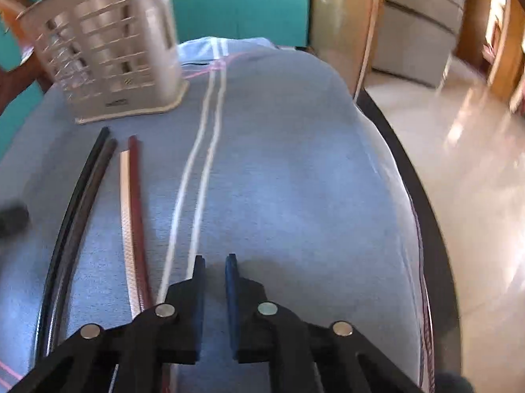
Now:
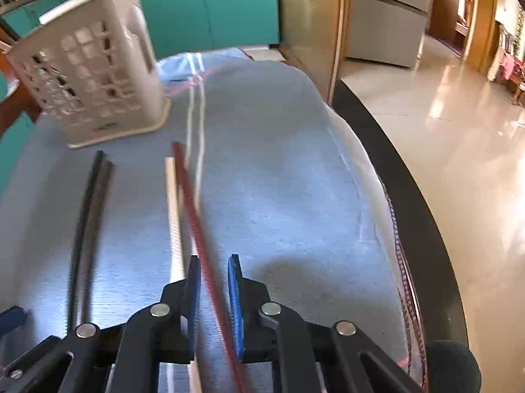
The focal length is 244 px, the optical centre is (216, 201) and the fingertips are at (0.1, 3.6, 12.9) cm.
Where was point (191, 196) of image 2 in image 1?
[196, 186]
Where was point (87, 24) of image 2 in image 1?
out of view
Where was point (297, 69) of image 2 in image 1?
[327, 64]
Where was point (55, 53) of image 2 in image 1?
[69, 19]
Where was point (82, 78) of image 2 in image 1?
[95, 48]
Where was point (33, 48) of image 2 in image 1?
[48, 13]
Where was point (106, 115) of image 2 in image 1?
[117, 90]
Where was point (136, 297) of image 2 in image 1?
[122, 291]
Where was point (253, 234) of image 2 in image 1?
[258, 232]
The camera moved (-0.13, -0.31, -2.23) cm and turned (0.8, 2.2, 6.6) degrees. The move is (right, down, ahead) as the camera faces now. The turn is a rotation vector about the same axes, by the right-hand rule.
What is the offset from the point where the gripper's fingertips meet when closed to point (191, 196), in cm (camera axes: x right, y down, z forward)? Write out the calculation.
In image 1: (196, 186)
Lens distortion: small
With the camera's turn undone = (196, 186) rotated by (-0.8, -2.2, -6.6) degrees = (185, 192)
Parallax in x = 185 - 191 = -6 px, too small to triangulate
Depth by eye: about 18.8 cm
Right of the camera = (x - centre x) * depth / focal length = (191 - 216) * 18.8 / 244 = -1.9 cm
Down from the camera = (y - centre y) * depth / focal length = (196 - 201) * 18.8 / 244 = -0.4 cm
From the fingertips = (right, down, depth) - fingertips = (-1.9, -0.4, 18.8) - (0.1, 3.6, 12.9) = (-2.0, -4.0, 5.9) cm
Between the fingers? no
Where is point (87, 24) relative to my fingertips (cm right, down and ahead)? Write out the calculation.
In image 1: out of view, so can't triangulate
Depth by eye: about 14.2 cm
Right of the camera: about -10.8 cm
Down from the camera: about -14.9 cm
From the fingertips = (right, down, depth) - fingertips = (-10.8, -14.9, 14.2) - (0.1, 3.6, 12.9) = (-10.9, -18.5, 1.3) cm
Between the fingers? no
